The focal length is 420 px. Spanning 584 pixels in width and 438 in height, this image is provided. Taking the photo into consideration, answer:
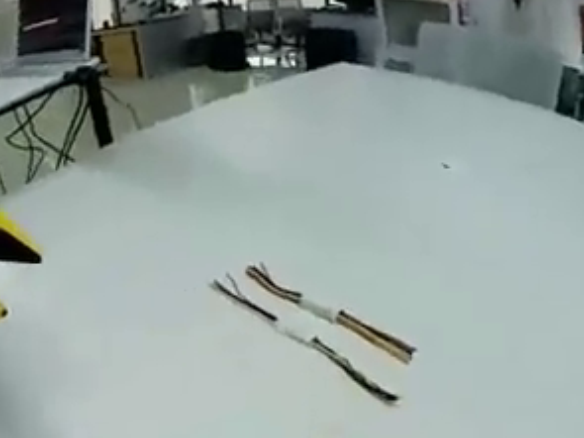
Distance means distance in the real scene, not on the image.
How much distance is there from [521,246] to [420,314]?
175mm

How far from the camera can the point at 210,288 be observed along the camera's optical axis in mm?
348

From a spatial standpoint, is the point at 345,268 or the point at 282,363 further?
the point at 345,268

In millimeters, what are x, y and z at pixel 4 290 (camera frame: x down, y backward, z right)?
(66, -340, -282)

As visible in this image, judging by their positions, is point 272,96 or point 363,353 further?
point 272,96

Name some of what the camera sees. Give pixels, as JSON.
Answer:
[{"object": "cables", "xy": [295, 329]}]

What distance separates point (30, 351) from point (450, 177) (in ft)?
1.729

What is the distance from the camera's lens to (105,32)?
14.249ft

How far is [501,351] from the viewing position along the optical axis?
28.4 cm

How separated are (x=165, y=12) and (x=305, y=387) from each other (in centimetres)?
547.2

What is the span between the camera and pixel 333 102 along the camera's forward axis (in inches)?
33.43

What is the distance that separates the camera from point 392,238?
0.413 m

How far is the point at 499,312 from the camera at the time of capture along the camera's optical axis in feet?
1.054

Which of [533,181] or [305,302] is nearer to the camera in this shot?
[305,302]

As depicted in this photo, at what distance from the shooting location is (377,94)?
3.006 feet

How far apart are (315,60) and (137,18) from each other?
227.4 centimetres

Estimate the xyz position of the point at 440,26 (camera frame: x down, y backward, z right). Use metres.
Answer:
(-0.585, -1.130, 0.473)

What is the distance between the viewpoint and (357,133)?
2.208 feet
